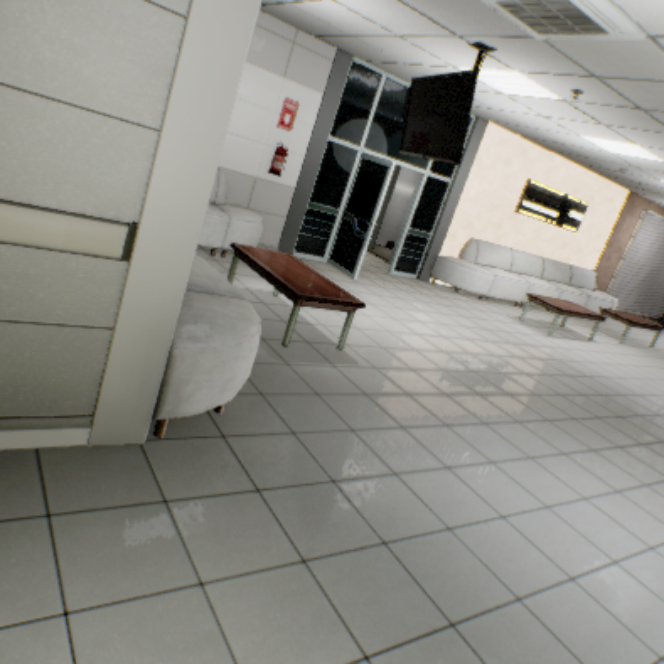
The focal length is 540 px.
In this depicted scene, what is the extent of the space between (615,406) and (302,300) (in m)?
4.29

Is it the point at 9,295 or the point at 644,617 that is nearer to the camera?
the point at 9,295

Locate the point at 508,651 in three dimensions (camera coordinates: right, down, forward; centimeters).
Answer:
(77, 137, 246)

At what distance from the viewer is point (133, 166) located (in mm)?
2364

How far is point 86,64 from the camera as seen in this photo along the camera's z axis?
2.10m

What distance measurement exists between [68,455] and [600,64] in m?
5.26

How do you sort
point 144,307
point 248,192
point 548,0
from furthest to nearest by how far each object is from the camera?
point 248,192 → point 548,0 → point 144,307

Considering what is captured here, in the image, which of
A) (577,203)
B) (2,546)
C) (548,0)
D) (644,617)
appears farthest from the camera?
(577,203)

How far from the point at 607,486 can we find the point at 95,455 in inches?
150

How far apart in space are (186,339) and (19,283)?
0.85 m

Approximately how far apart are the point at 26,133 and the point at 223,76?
2.81 feet

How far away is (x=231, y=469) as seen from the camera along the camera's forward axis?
3.03 meters

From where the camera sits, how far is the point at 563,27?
4009 millimetres

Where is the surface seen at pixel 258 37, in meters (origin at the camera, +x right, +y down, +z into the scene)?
(-1.02, -4.09, 7.17)

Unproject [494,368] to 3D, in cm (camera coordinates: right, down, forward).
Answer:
(196, 41, 655)

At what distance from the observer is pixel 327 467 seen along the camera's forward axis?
11.0ft

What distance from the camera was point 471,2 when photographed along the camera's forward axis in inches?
168

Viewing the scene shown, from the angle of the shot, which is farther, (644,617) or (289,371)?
(289,371)

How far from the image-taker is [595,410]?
6245 mm

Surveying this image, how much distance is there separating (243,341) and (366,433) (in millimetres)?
1226

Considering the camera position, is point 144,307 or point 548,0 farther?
point 548,0

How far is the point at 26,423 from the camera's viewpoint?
2.63 meters

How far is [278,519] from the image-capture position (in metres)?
2.77
